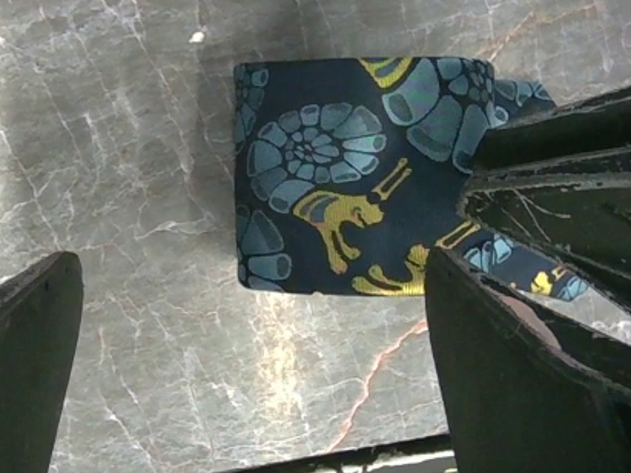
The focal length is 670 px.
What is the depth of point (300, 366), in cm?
25.1
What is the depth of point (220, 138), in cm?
22.9
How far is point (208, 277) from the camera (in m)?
0.24
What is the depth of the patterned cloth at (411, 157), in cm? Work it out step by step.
Actual size ≈ 6.4 cm
Opposite edges: (408, 294), (414, 58)
Apparent size = √((414 - 408)² + (294 - 58)²) = 236 px
Depth = focal length × actual size / apparent size = 670 × 6.4 / 236 = 18.2 cm
